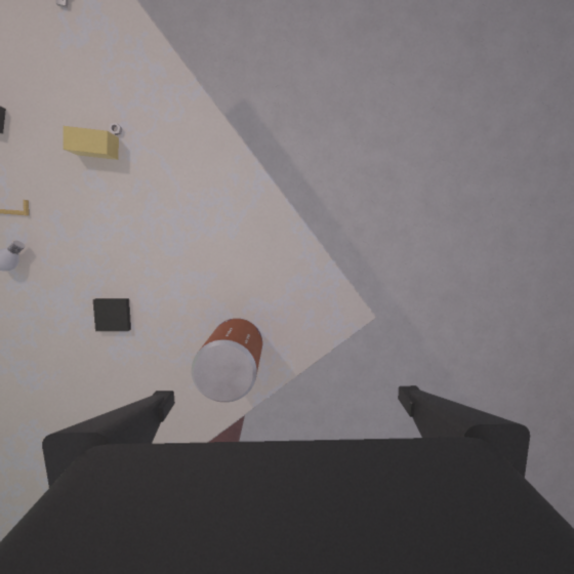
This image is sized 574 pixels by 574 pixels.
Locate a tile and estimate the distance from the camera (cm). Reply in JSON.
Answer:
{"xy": [112, 315], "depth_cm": 44.5}

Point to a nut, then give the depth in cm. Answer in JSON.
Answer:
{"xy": [113, 126], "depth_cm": 41.5}

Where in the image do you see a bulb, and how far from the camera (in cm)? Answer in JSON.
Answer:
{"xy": [10, 255], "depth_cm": 42.0}

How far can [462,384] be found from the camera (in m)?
1.209

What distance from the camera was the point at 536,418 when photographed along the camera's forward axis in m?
1.232

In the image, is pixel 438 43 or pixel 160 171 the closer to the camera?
pixel 160 171

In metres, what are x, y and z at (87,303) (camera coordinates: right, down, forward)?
(-0.284, 0.024, 0.452)

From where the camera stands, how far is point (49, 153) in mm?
422

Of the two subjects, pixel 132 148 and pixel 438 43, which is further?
pixel 438 43

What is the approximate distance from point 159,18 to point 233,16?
0.777 feet

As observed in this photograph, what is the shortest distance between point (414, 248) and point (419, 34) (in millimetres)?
693

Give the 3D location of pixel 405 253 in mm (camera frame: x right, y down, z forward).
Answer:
(424, -119, 1134)

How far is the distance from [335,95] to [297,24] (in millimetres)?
250

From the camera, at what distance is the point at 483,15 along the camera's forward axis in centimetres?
102.5

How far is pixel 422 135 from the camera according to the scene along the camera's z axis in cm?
107.7

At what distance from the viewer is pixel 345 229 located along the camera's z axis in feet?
3.672

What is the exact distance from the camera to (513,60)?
41.16 inches

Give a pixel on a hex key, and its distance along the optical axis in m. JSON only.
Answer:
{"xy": [17, 211], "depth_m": 0.427}

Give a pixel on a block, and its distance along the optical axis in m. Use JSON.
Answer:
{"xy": [90, 142], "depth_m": 0.394}

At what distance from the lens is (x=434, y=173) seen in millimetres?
1095

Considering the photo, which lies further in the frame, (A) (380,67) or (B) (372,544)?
(A) (380,67)

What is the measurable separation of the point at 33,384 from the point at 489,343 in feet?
4.406

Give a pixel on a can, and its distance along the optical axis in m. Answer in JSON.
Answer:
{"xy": [229, 361], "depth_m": 0.352}
